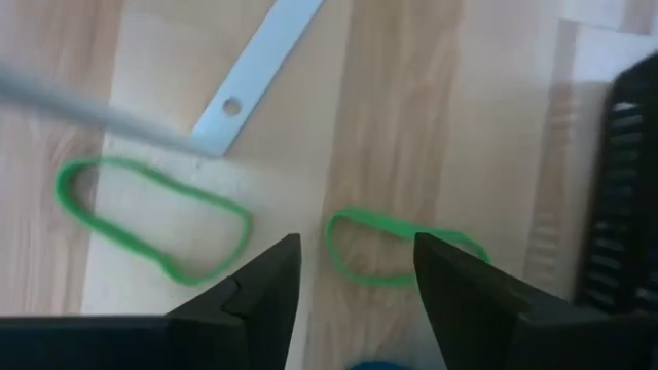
Could you tell me the side and height adjustment to line the gripper up with the black basket at 618,276? Report lengths in metres. Reply in plain English. About 0.097 meters right and 0.018 meters down.
Determine the axial distance between the fingertips and the black basket at 618,276. Report lengths in metres. Reply in plain English. 0.008 meters from the fingertips.
